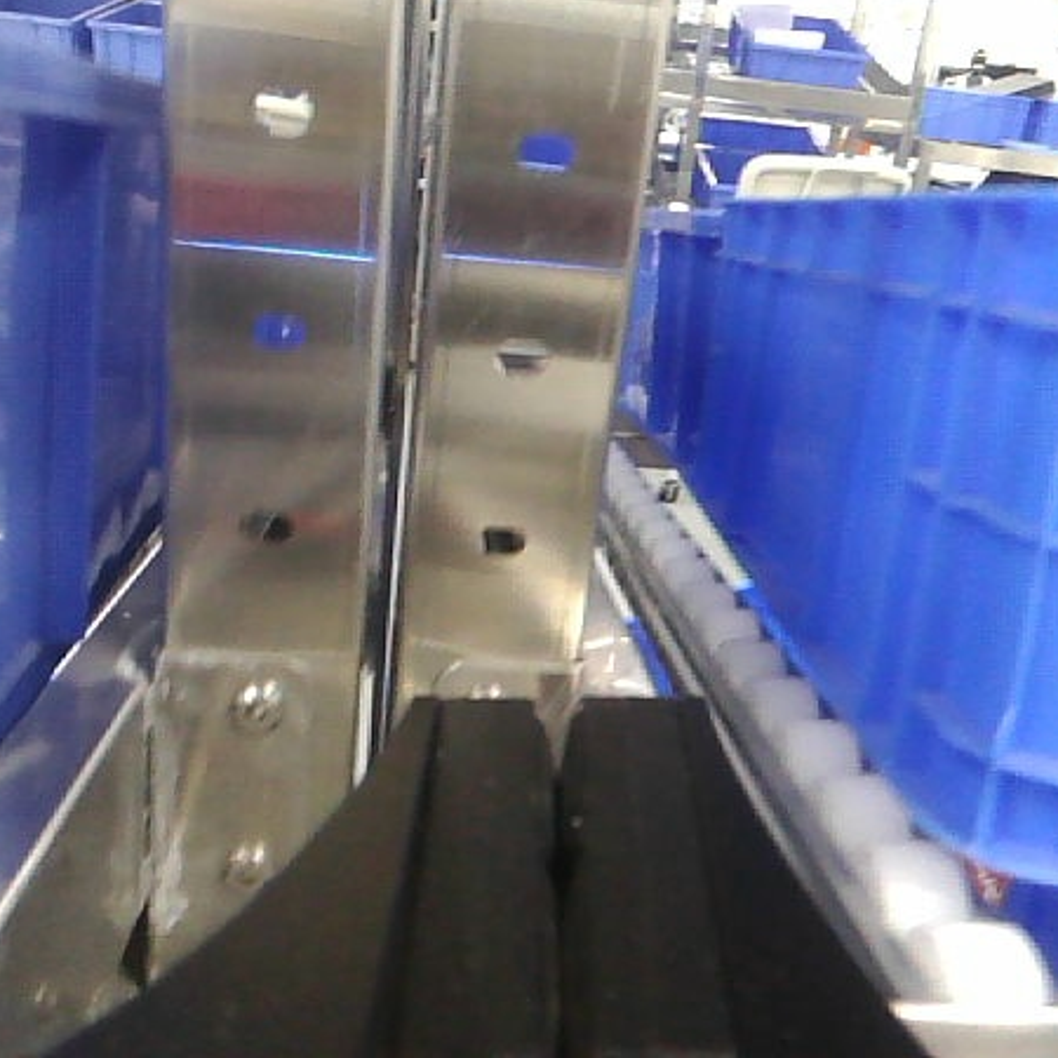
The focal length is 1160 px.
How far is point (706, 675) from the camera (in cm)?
47.3
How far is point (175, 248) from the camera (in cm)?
25.7
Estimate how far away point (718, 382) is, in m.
0.601
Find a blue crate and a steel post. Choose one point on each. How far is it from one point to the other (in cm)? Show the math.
Blue crate: pixel (1033, 516), depth ~ 26.6 cm
Steel post: pixel (483, 330), depth ~ 27.4 cm
Difference across the image ~ 13.3 cm
Depth difference = 27.4 - 26.6 = 0.8 cm
Straight-line distance = sqrt(difference across the image**2 + depth difference**2) = sqrt(13.3**2 + 0.8**2) = 13.3 cm
